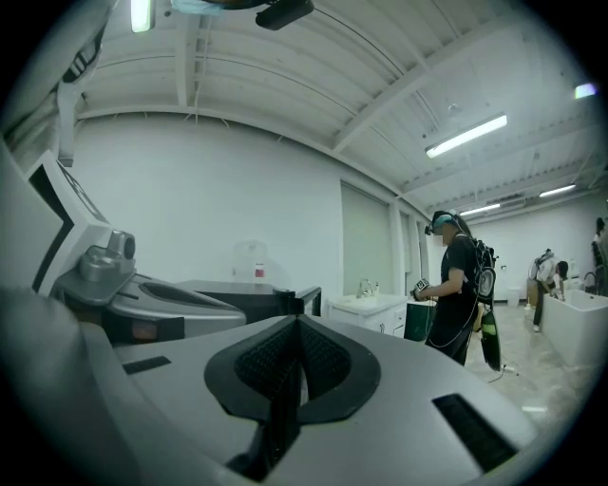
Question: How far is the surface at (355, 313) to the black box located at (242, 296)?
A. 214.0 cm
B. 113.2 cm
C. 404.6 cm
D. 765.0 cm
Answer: B

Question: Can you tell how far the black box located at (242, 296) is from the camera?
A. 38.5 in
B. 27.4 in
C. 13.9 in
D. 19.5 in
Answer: C

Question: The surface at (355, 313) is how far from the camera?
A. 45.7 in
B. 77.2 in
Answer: A

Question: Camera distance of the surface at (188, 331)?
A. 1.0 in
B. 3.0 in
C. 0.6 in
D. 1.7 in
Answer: B

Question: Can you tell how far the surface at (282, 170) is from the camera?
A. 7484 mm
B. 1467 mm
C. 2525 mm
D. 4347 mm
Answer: B

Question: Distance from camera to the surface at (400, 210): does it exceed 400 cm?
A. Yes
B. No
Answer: B

